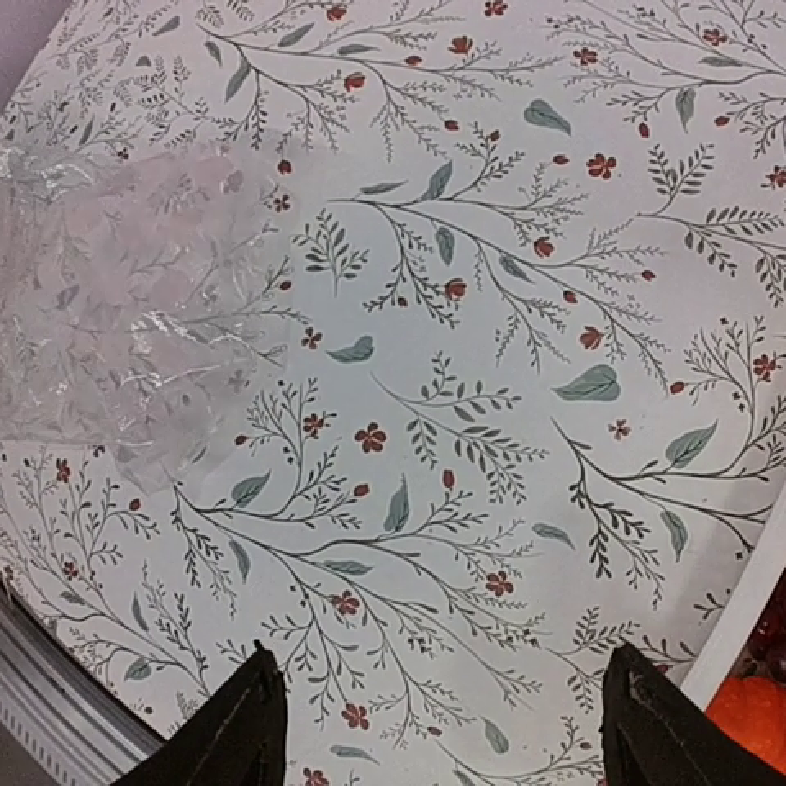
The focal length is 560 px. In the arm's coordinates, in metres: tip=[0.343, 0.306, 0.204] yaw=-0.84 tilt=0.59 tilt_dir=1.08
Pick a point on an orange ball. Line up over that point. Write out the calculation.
Orange ball: at (757, 713)
Where the gripper would land: (523, 528)
Offset right in the picture ≈ 0.110 m
Offset up in the picture ≈ -0.080 m
Picture right, in the arm's axes = (cos(yaw), sin(yaw)) = (cos(-0.84), sin(-0.84)) = (0.667, -0.745)
Picture up, in the arm's axes = (-sin(yaw), cos(yaw)) = (0.745, 0.667)
Move = offset right × picture right + offset up × picture up = 0.110 × (0.667, -0.745) + (-0.080) × (0.745, 0.667) = (0.014, -0.135) m
Goal = tip + move = (0.343, 0.306) + (0.014, -0.135) = (0.357, 0.171) m
Distance to move = √(0.014² + (-0.135)²) = 0.136 m
Lined up before the move (within 0.02 m)? 0.136 ≥ 0.02, so no
